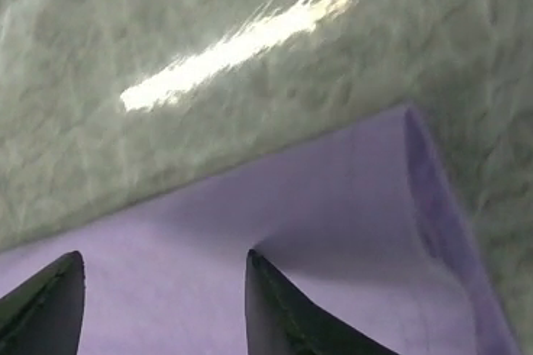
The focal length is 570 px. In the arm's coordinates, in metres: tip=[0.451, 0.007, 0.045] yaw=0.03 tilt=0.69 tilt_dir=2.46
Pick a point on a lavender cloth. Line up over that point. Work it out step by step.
Lavender cloth: at (352, 210)
Where the gripper would land: (219, 221)
Offset right in the image: about 0.039 m
Offset up in the image: about 0.013 m
Image right, in the arm's axes = (cos(yaw), sin(yaw)) = (cos(0.03), sin(0.03)) = (1.000, 0.030)
Image up, in the arm's axes = (-sin(yaw), cos(yaw)) = (-0.030, 1.000)
Move = offset right * image right + offset up * image up = 0.039 * (1.000, 0.030) + 0.013 * (-0.030, 1.000) = (0.039, 0.014) m
Goal = tip + move = (0.451, 0.007) + (0.039, 0.014) = (0.490, 0.021) m
Distance to move = sqrt(0.039^2 + 0.014^2) = 0.041 m
Lined up already (within 0.02 m)? 0.041 >= 0.02, so no
